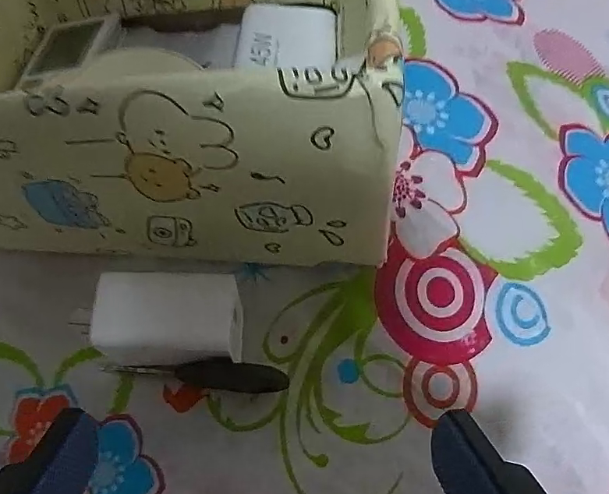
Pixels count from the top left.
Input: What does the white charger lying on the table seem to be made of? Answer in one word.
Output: Plastic
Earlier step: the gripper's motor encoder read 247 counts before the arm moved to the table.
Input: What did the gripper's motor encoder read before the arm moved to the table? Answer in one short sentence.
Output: The gripper's motor encoder read 247 counts.
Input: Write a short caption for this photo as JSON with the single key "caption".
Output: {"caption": "A charger and a small screwdriver beside a doodle-covered box on a floral tablecloth"}
Input: Looking at this photo, what's the depth of point <353, 133>? In millimeters, please.
Output: 111 mm
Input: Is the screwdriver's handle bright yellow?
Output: No, the screwdriver's handle is black.
